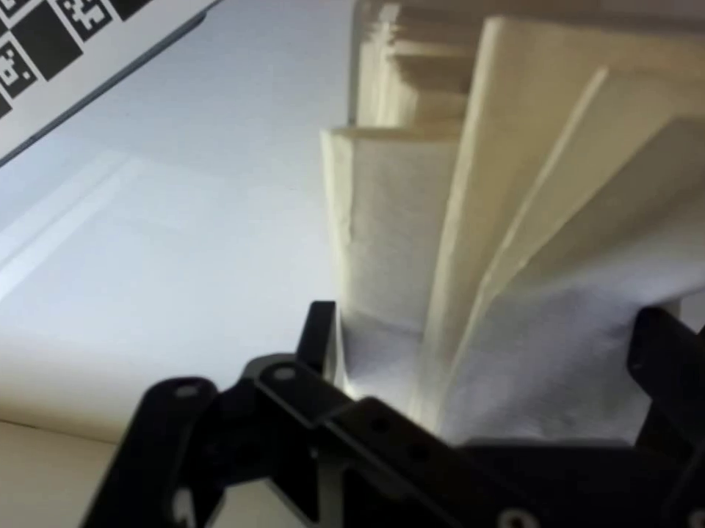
Query: Estimate how far from the lens the spot at pixel x=286, y=56 is. Round it.
Result: 28 cm
Query: ok so the spot at pixel x=41, y=53 and the spot at pixel x=685, y=392, which one is further away from the camera in this shot
Result: the spot at pixel x=41, y=53
Query: Which one is more in the foreground, the spot at pixel x=90, y=314 or the spot at pixel x=619, y=465?
Result: the spot at pixel x=619, y=465
Query: Measure how far the spot at pixel x=90, y=314 and the spot at pixel x=41, y=53 are from each other. Round it.
Result: 25 cm
Query: please estimate depth for the spot at pixel x=158, y=60
Round it.
Result: 29 cm
